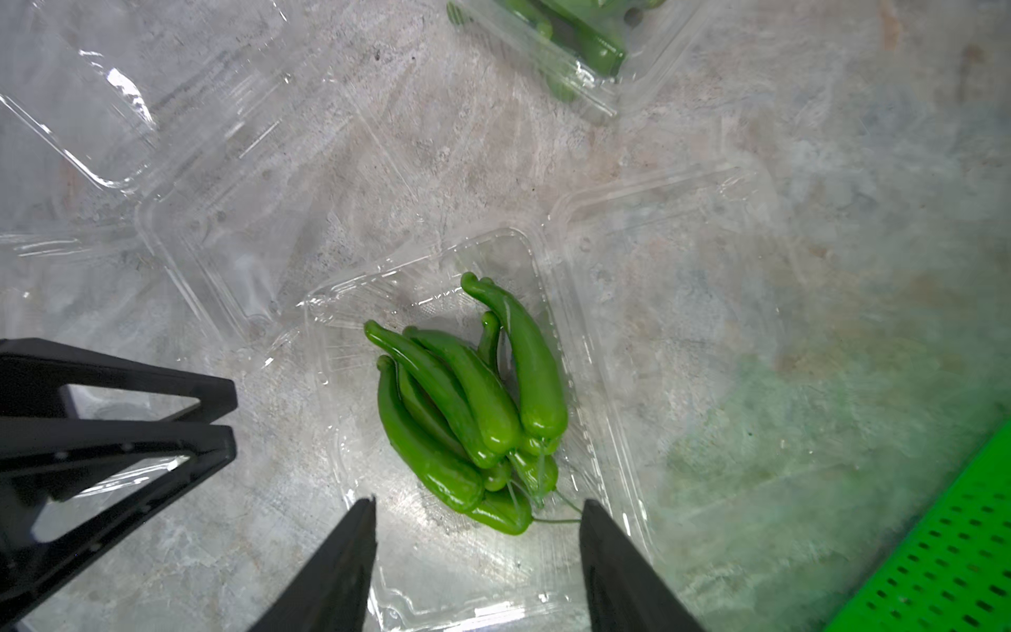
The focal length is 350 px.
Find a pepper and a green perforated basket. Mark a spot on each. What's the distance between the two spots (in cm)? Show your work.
Pepper: at (447, 475), depth: about 18.7 cm
Green perforated basket: at (903, 591), depth: about 17.2 cm
Offset across the image: about 22.8 cm
Depth offset = 18.7 - 17.2 = 1.5 cm
Total distance = sqrt(offset across the image^2 + depth offset^2) = sqrt(22.8^2 + 1.5^2) = 22.8 cm
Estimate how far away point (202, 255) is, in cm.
26.5
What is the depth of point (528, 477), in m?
0.187
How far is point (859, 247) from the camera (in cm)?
20.1
